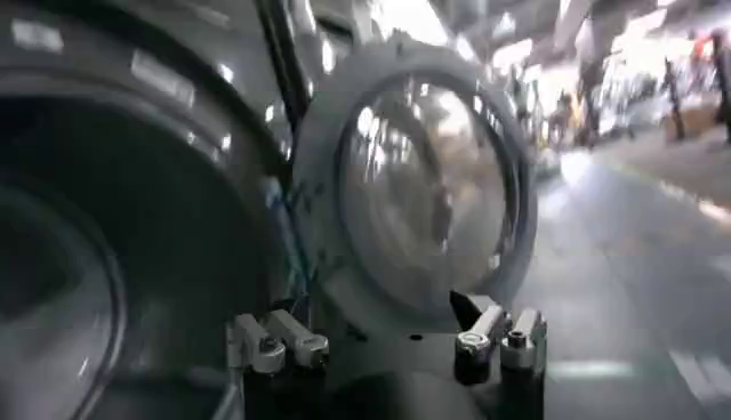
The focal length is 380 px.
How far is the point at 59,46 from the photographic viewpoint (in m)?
0.302

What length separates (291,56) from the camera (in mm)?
652

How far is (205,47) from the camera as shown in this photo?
465mm

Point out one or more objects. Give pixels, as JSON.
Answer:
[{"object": "dryer door", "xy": [423, 171]}]

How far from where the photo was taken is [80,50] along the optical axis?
0.318 meters

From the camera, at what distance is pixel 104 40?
33.8 cm

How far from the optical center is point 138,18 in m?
0.355

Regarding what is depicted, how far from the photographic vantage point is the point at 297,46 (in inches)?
26.15
